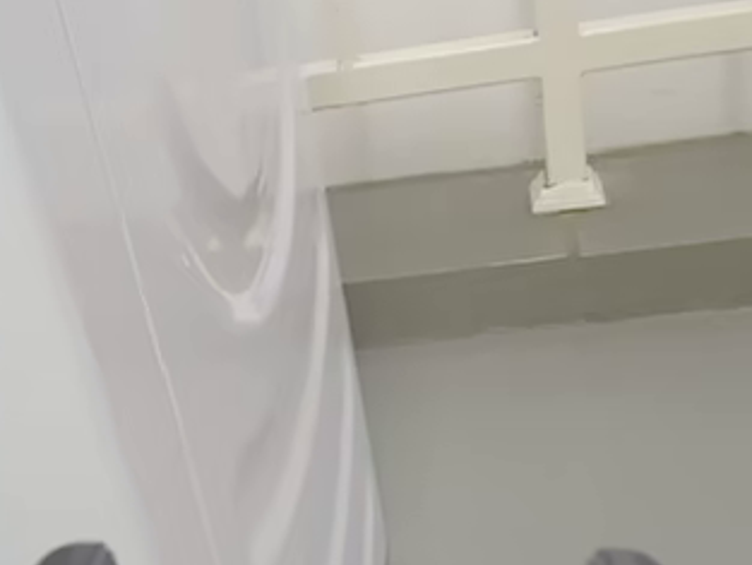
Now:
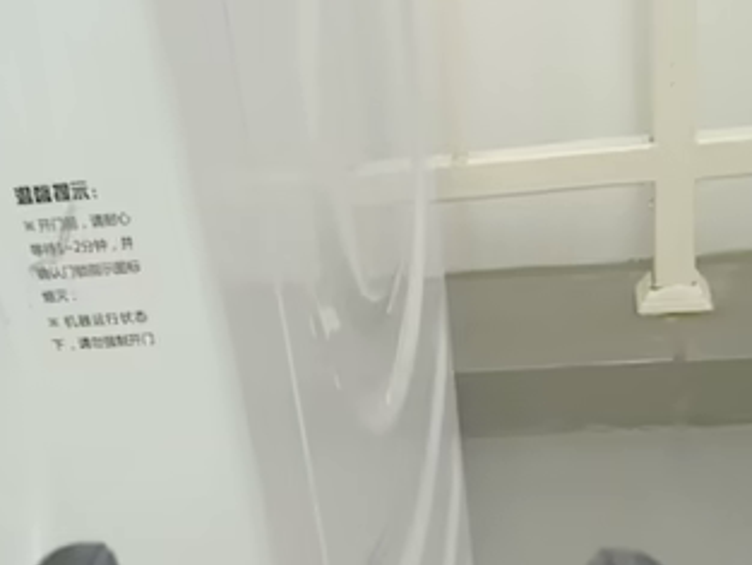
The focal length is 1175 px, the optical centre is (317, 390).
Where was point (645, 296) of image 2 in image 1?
[538, 195]
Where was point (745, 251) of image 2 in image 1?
[639, 145]
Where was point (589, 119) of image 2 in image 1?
[475, 19]
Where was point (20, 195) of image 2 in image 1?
out of view
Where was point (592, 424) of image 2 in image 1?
[495, 328]
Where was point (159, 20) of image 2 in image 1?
out of view
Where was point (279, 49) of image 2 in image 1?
out of view
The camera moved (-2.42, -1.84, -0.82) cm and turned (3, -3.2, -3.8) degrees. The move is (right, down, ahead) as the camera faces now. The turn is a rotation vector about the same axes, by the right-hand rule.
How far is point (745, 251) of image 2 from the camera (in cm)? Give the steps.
In image 1: (639, 145)
Lens distortion: small
Without the rotation = (639, 145) rotated by (-3, 3.2, 3.8) degrees = (721, 229)
Disparity in x = 721 − 745 = -24 px
Pixels from centre = 721 − 317 = 404 px
Depth = (focal length × move right − pixels from centre × move ahead) ÷ disparity = (1175 × (-2.42) − 404 × (-0.82)) ÷ (-24) = (-2843.5 − (-331.28)) ÷ (-24) = -2512.22 ÷ (-24) = 104.7 cm
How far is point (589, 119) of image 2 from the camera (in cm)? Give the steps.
In image 1: (475, 19)
Lens distortion: small
Without the rotation = (475, 19) rotated by (-3, 3.2, 3.8) degrees = (562, 96)
Disparity in x = 562 − 589 = -27 px
Pixels from centre = 562 − 317 = 245 px
Depth = (focal length × move right − pixels from centre × move ahead) ÷ disparity = (1175 × (-2.42) − 245 × (-0.82)) ÷ (-27) = (-2843.5 − (-200.9)) ÷ (-27) = -2642.6 ÷ (-27) = 97.9 cm
